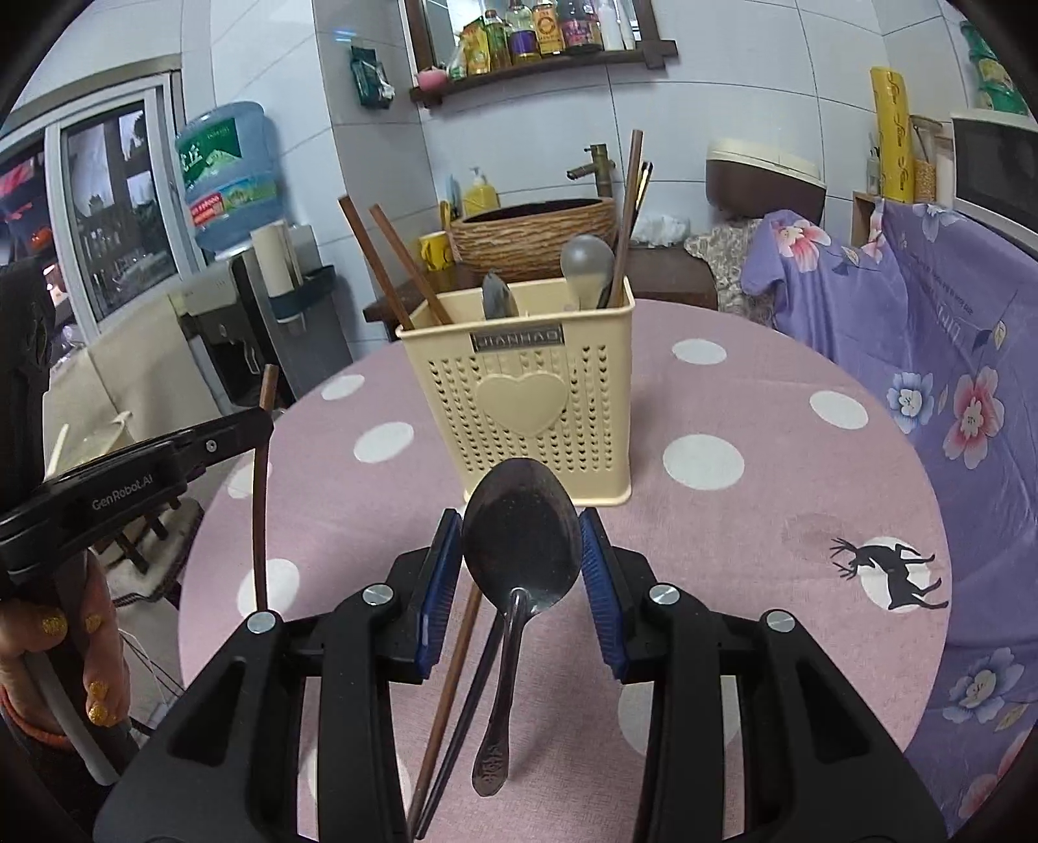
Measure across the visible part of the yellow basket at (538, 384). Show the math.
Actual size ≈ 13.1 cm
Opposite edges: (423, 389), (630, 393)
Apparent size = √((630 − 423)² + (393 − 389)²) = 207 px
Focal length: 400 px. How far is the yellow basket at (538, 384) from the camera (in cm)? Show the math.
Depth = focal length × actual size ÷ apparent size = 400 × 13.1 ÷ 207 = 25.3 cm
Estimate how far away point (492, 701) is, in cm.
18.5
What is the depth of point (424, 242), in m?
1.048
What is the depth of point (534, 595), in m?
0.110
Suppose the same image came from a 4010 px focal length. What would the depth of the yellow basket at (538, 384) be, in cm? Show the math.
Depth = focal length × actual size ÷ apparent size = 4010 × 13.1 ÷ 207 = 253.8 cm
